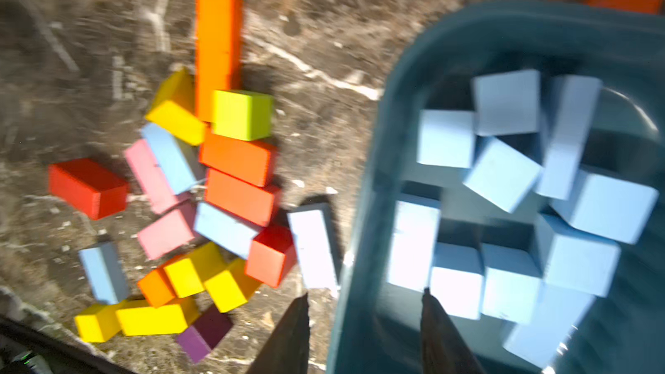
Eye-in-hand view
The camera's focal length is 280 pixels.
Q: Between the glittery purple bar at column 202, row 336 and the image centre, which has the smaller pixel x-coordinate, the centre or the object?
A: the object
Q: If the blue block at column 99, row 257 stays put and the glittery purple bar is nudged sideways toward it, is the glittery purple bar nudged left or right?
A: left
